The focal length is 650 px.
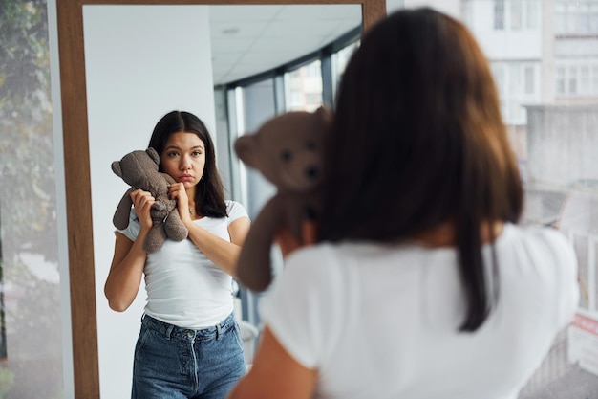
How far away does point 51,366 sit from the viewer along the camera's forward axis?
6.81ft

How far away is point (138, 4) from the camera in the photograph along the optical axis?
2.06 metres

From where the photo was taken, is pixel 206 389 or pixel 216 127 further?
pixel 216 127

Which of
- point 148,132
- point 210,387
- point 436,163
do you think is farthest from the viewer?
point 148,132

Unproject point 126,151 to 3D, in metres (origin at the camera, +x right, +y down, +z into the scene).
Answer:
(-0.53, -0.15, 2.01)

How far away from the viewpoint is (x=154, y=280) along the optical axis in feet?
5.12

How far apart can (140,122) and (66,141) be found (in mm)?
240

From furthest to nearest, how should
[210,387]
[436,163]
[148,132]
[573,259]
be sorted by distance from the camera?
[148,132] > [210,387] > [573,259] > [436,163]

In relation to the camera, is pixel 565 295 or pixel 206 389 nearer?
pixel 565 295

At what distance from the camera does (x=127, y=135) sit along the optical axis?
2.01 m

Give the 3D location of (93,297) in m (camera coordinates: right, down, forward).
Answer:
(-0.64, 0.30, 2.04)

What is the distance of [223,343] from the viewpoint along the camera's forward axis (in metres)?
1.54

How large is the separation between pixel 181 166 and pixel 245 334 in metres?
0.65

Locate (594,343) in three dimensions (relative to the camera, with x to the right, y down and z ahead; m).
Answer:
(1.03, 0.50, 2.28)

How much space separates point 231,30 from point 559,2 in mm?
1145

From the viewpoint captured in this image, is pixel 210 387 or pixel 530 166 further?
pixel 530 166

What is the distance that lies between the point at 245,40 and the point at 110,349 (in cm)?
105

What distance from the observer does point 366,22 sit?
7.19 ft

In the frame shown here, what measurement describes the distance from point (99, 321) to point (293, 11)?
117 cm

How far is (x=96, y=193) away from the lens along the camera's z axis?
2.03 meters

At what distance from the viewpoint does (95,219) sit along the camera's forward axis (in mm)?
2033

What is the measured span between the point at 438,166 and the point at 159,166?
1186 mm

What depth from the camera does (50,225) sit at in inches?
80.9
